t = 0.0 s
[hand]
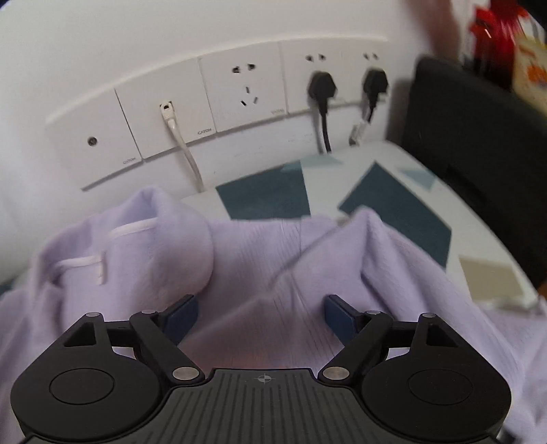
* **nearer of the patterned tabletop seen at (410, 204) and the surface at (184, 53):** The surface at (184, 53).
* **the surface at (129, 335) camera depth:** 77 millimetres.
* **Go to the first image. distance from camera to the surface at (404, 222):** 219 millimetres.
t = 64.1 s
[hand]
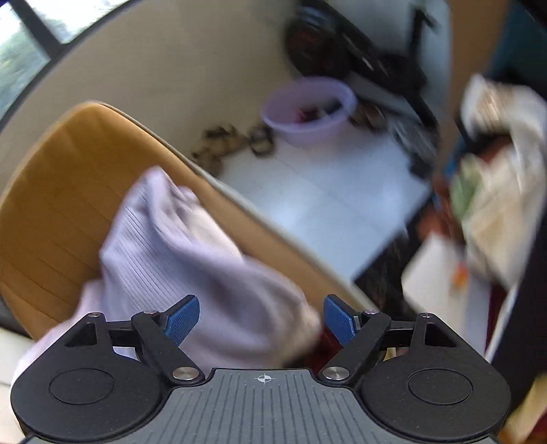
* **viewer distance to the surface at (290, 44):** 1137 millimetres.
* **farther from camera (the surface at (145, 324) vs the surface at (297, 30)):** The surface at (297, 30).
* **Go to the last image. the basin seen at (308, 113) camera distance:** 1222 millimetres.
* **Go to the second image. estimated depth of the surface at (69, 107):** 835 millimetres.
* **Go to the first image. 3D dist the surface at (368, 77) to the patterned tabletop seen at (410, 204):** 176 millimetres.
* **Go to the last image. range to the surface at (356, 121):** 1095 millimetres.
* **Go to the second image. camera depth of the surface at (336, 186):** 1002 millimetres.
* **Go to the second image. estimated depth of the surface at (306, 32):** 964 millimetres.
